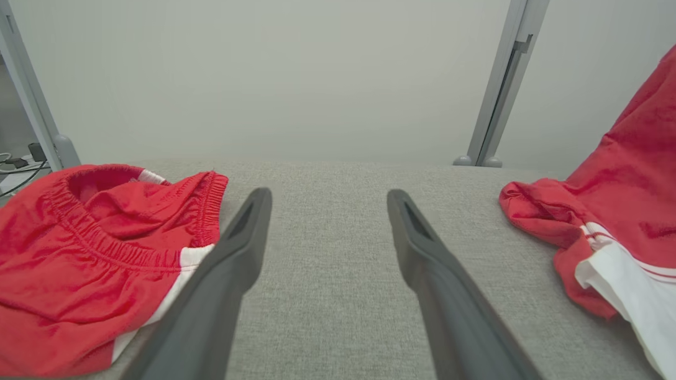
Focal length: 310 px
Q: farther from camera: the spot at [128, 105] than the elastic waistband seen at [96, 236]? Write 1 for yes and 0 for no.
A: 1
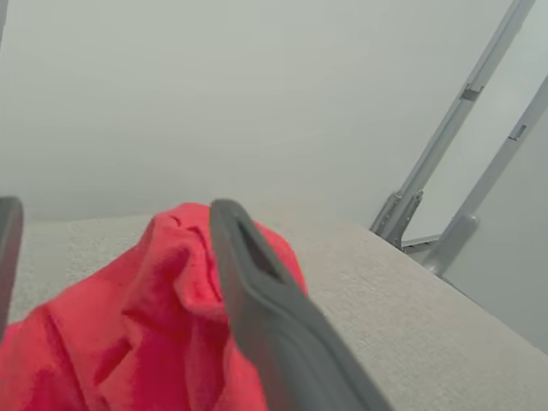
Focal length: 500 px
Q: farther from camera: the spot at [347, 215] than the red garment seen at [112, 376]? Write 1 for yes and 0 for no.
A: 1
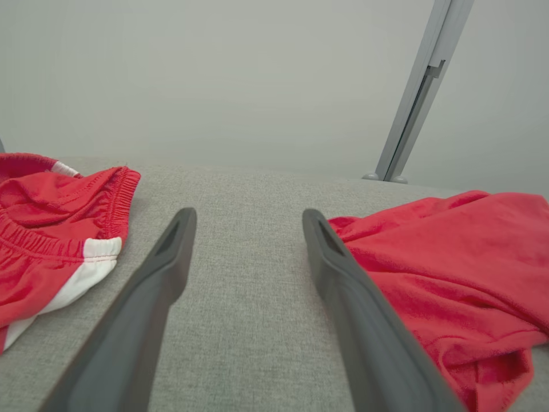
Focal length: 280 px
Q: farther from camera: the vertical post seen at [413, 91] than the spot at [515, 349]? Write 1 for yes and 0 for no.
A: 1
